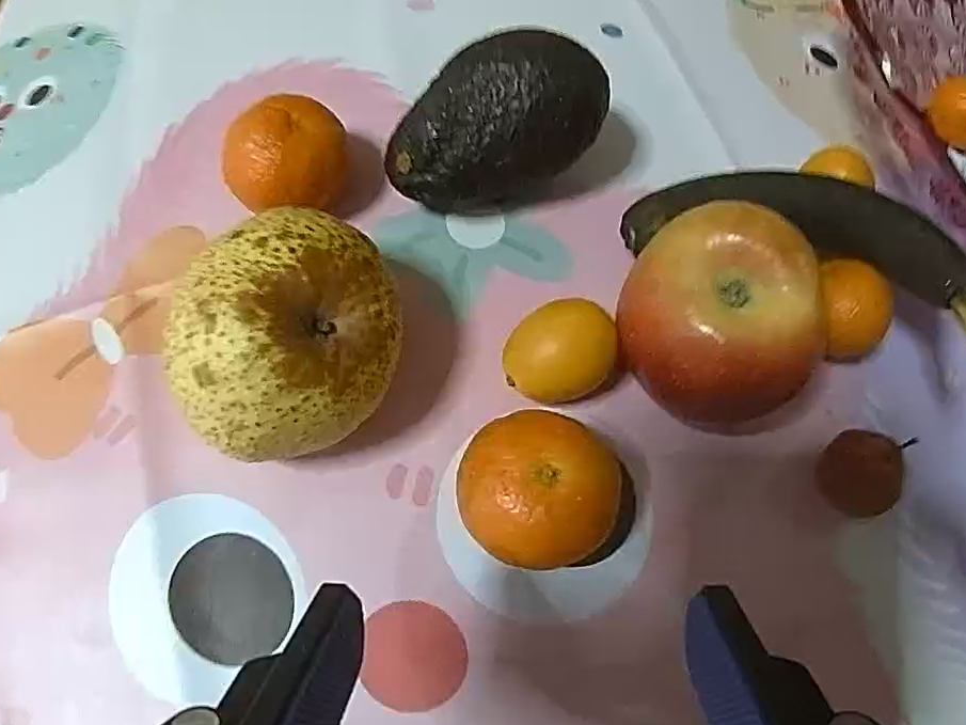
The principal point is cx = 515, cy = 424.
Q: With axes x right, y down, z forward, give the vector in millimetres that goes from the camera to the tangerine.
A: [6, 14, 171]
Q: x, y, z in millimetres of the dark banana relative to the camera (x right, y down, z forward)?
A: [108, -76, 210]
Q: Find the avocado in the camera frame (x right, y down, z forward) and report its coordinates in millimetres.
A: [-5, -99, 188]
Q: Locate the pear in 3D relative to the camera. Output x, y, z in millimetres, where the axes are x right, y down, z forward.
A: [-56, -24, 149]
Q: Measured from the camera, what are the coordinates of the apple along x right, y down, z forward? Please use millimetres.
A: [56, -34, 174]
